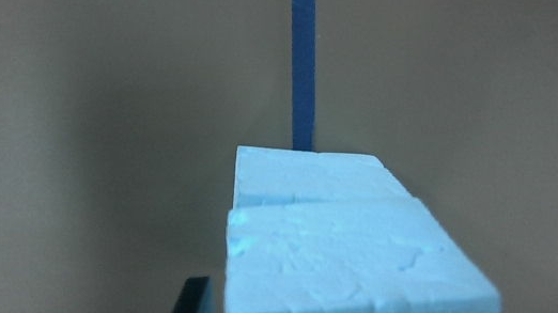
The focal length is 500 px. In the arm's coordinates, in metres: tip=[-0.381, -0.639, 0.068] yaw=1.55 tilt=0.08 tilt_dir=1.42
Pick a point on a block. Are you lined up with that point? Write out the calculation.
Block: at (270, 175)
Going straight down, the gripper lands at: (303, 224)
Gap right in the image ≈ -0.016 m
Gap up in the image ≈ 0.032 m
Image right, in the arm's axes = (cos(yaw), sin(yaw)) = (cos(1.55), sin(1.55)) = (0.021, 1.000)
Image up, in the arm's axes = (-sin(yaw), cos(yaw)) = (-1.000, 0.021)
Move = gap right × image right + gap up × image up = -0.016 × (0.021, 1.000) + 0.032 × (-1.000, 0.021) = (-0.032, -0.015) m
New position = tip + move = (-0.381, -0.639) + (-0.032, -0.015) = (-0.413, -0.654) m
Length of the move = √((-0.032)² + (-0.015)²) = 0.035 m
Lined up (within 0.02 m)? 0.035 ≥ 0.02, so no
